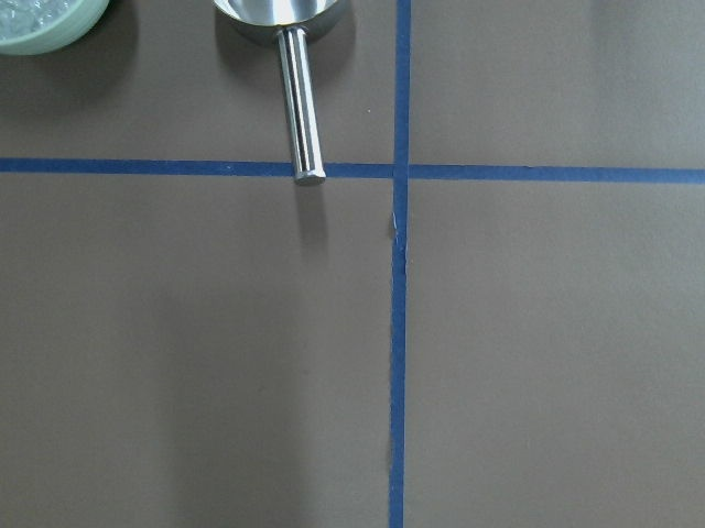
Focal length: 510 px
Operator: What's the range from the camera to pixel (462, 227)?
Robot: 349 millimetres
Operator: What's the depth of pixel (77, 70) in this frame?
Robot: 351 millimetres
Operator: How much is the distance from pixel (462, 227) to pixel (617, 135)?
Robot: 125 millimetres
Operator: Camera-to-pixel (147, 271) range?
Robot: 347 millimetres
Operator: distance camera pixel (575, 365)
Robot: 347 millimetres
